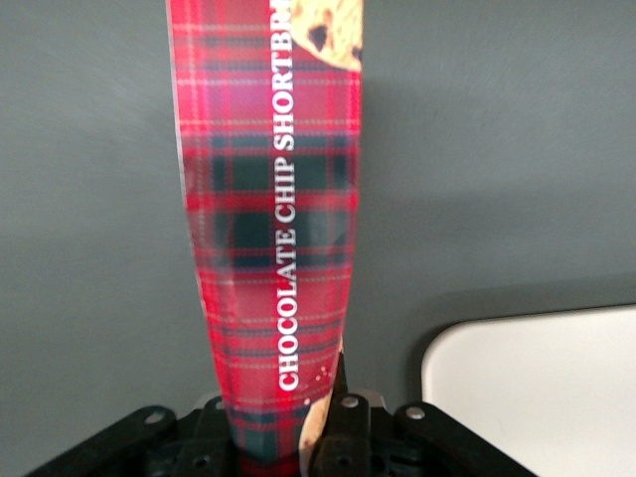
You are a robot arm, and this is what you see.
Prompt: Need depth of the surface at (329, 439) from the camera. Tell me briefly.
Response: About 91mm from the camera.

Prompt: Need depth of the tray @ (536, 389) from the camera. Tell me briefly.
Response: About 231mm from the camera.

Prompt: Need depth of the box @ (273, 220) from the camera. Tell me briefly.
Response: About 75mm from the camera.

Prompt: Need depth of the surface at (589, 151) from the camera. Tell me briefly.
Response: About 206mm from the camera.

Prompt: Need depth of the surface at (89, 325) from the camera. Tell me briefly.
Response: About 210mm from the camera.

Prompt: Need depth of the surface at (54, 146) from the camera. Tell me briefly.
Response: About 190mm from the camera.

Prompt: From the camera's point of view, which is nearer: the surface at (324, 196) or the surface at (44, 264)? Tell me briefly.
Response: The surface at (324, 196) is closest.

